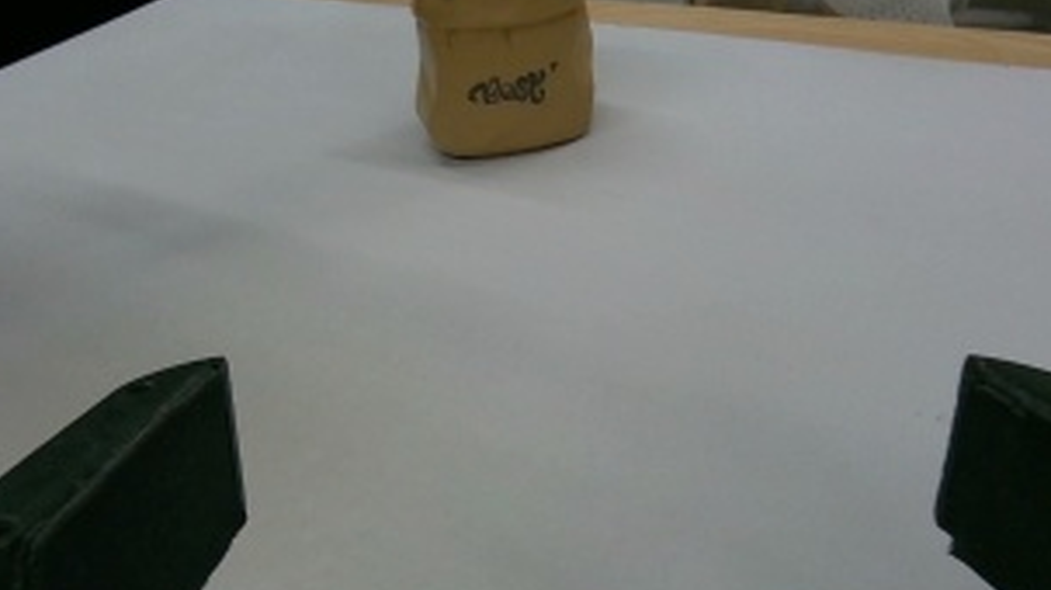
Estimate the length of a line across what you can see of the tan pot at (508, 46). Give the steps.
Actual span ≈ 7.2 cm
Edges: (418, 39), (591, 31)
Span in pixels = √((591 − 418)² + (39 − 31)²) = 173 px
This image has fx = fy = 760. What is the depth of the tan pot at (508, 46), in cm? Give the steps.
Distance from the camera = focal length × actual span / span in pixels = 760 × 7.2 / 173 = 31.6 cm
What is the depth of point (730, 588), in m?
0.173
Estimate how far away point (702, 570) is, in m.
0.176
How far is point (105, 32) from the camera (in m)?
0.563
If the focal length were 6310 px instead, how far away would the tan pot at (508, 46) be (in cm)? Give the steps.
Distance from the camera = focal length × actual span / span in pixels = 6310 × 7.2 / 173 = 262.6 cm
